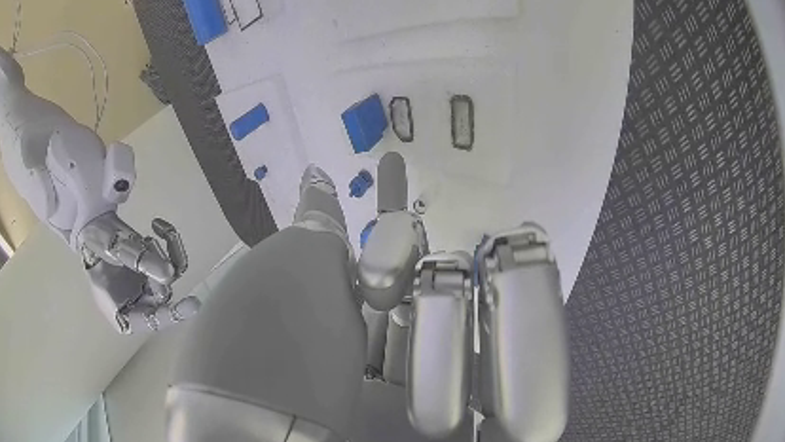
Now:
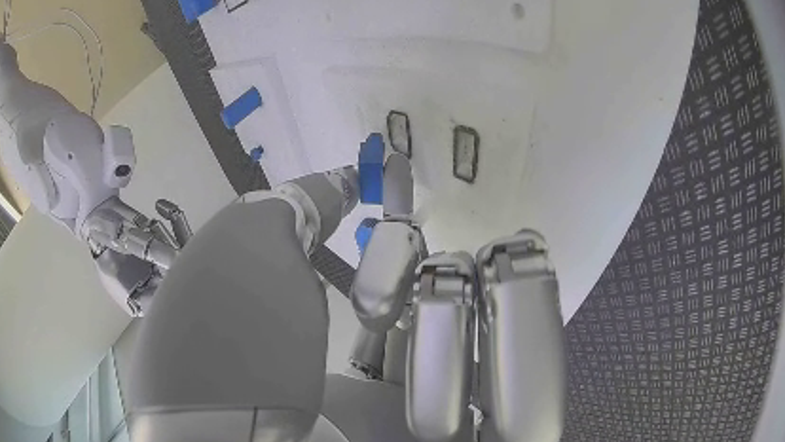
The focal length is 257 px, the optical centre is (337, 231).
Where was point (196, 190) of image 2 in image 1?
[193, 234]
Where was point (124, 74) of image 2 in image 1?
[122, 119]
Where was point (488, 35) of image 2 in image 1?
[470, 12]
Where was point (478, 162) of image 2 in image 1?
[474, 127]
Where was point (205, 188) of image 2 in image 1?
[202, 232]
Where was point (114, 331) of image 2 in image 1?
[106, 369]
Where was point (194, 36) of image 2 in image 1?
[201, 67]
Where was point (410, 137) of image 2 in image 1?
[411, 120]
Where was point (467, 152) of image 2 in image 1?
[463, 120]
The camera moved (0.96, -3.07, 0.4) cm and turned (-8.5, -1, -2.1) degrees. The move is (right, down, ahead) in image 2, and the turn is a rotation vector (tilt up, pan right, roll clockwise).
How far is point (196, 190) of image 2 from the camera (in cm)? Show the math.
Same point in image 1: (193, 234)
Lens distortion: too large to triangulate
Depth ≈ 144.9 cm
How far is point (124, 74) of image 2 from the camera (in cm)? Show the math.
Same point in image 1: (122, 119)
Lens distortion: too large to triangulate
Depth ≈ 174.2 cm
